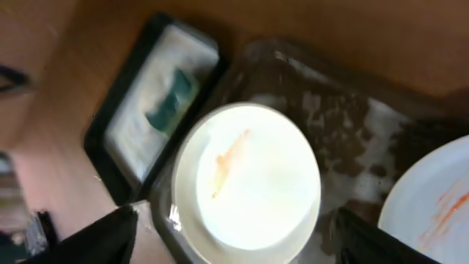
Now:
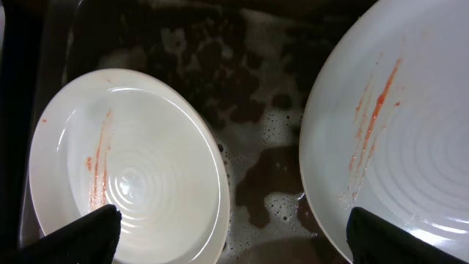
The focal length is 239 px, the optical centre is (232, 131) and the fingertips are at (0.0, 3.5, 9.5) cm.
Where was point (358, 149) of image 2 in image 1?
[433, 227]
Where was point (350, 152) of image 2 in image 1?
[425, 227]
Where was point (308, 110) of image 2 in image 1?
[398, 183]
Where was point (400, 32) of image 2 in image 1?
out of view
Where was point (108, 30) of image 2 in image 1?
[267, 80]
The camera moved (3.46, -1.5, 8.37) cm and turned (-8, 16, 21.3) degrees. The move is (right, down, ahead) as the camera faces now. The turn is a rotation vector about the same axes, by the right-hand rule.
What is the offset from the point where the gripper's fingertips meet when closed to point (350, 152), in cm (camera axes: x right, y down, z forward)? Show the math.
In image 1: (425, 227)
Lens distortion: small
Corrected for the turn = (425, 227) rotated by (8, -16, -21.3) degrees = (342, 128)
Parallax in y = 128 - 152 = -24 px
Pixels from centre = 128 - 131 = -3 px
Depth = (focal length * move down - pixels from centre * move ahead) / parallax = (239 * (-1.5) - (-3) * 8.37) / (-24) = (-358.5 - (-25.11)) / (-24) = -333.39 / (-24) = 13.9 cm
Right of the camera = (x - centre x) * depth / focal length = (350 - 232) * 13.9 / 239 = 6.9 cm
Down from the camera = (y - centre y) * depth / focal length = (152 - 131) * 13.9 / 239 = 1.2 cm
From the fingertips = (right, down, depth) - fingertips = (6.9, 1.2, 13.9) - (0.0, 3.5, 9.5) = (6.9, -2.3, 4.4) cm
Between the fingers? no
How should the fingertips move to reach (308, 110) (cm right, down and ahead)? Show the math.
In image 1: (398, 183)
Lens distortion: small
Corrected for the turn = (398, 183) rotated by (8, -16, -21.3) degrees = (314, 101)
Parallax in y = 101 - 110 = -9 px, too small to triangulate
Depth ≈ 13.7 cm
Right of the camera = (x - centre x) * depth / focal length = (308 - 232) * 13.7 / 239 = 4.4 cm
Down from the camera = (y - centre y) * depth / focal length = (110 - 131) * 13.7 / 239 = -1.2 cm
From the fingertips = (right, down, depth) - fingertips = (4.4, -1.2, 13.7) - (0.0, 3.5, 9.5) = (4.4, -4.7, 4.2) cm
Between the fingers? no
